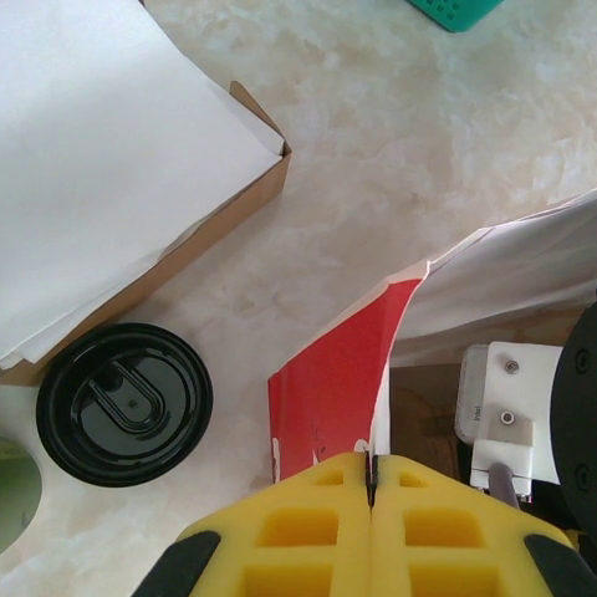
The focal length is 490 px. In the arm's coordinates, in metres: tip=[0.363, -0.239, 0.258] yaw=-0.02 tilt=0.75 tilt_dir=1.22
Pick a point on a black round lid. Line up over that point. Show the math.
Black round lid: pixel (123, 401)
Where the gripper would land: (264, 443)
Error right in the image: about -0.082 m
Error up in the image: about 0.023 m
Image right, in the arm's axes = (cos(yaw), sin(yaw)) = (cos(-0.02), sin(-0.02)) = (1.000, -0.020)
Image up, in the arm's axes = (-sin(yaw), cos(yaw)) = (0.020, 1.000)
Move = error right * image right + error up * image up = -0.082 * (1.000, -0.020) + 0.023 * (0.020, 1.000) = (-0.082, 0.025) m
Goal = tip + move = (0.363, -0.239) + (-0.082, 0.025) = (0.281, -0.214) m
Distance to move = sqrt((-0.082)^2 + 0.025^2) = 0.086 m
Already lined up (within 0.02 m)? 0.086 >= 0.02, so no
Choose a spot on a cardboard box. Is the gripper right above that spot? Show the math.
Cardboard box: pixel (26, 373)
Where the gripper would land: (264, 443)
Error right in the image: about -0.130 m
Error up in the image: about 0.036 m
Image right, in the arm's axes = (cos(yaw), sin(yaw)) = (cos(-0.02), sin(-0.02)) = (1.000, -0.020)
Image up, in the arm's axes = (-sin(yaw), cos(yaw)) = (0.020, 1.000)
Move = error right * image right + error up * image up = -0.130 * (1.000, -0.020) + 0.036 * (0.020, 1.000) = (-0.129, 0.039) m
Goal = tip + move = (0.363, -0.239) + (-0.129, 0.039) = (0.234, -0.200) m
Distance to move = sqrt((-0.129)^2 + 0.039^2) = 0.135 m
Lined up (within 0.02 m)? 0.135 >= 0.02, so no
